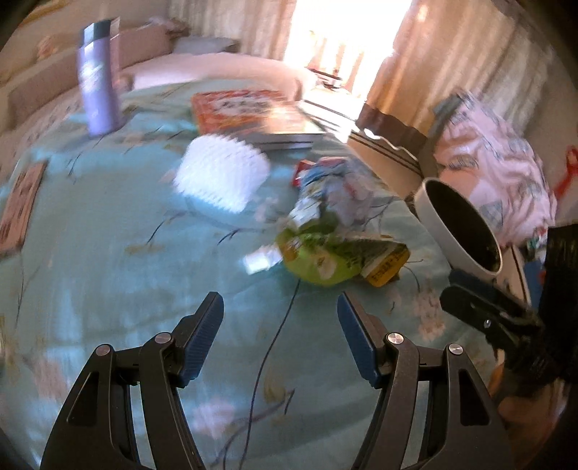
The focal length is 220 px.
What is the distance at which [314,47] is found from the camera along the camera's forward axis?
89.43 inches

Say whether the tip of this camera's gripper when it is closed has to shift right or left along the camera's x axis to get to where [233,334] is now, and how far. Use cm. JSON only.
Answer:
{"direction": "left", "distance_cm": 3.1}

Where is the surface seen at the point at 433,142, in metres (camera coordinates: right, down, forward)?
(1.176, -0.717, 1.275)

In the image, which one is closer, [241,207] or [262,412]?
[262,412]

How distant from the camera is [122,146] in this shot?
0.227 metres

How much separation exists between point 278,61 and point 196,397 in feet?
6.111

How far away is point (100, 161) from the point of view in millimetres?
206

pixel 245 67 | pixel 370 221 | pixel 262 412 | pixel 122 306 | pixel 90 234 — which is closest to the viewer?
pixel 262 412

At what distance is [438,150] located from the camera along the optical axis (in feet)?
3.707

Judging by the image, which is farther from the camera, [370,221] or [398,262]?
[370,221]

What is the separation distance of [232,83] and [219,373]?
56.0 cm

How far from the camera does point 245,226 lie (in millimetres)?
199

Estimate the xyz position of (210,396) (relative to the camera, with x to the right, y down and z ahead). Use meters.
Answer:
(-0.043, 0.101, 0.111)

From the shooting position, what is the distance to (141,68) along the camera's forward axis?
37.59 inches

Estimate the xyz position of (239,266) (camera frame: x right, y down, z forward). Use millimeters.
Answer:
(-31, 23, 174)

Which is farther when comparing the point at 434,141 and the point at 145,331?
the point at 434,141

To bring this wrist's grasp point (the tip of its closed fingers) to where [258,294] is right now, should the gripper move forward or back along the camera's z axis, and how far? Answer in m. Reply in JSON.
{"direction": "forward", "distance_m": 0.033}

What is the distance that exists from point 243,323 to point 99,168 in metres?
0.250

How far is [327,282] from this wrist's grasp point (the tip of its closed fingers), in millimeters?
43

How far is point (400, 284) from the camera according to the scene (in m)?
0.192

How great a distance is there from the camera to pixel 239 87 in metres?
0.425

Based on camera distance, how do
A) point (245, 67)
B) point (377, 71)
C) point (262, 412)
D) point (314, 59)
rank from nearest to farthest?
point (262, 412)
point (245, 67)
point (377, 71)
point (314, 59)

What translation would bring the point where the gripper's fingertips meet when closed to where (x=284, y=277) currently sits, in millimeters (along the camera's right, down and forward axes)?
(5, -3, 46)

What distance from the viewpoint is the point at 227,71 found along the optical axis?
3.059 feet

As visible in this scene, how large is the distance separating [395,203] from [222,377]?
0.274 m

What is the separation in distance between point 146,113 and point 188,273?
315mm
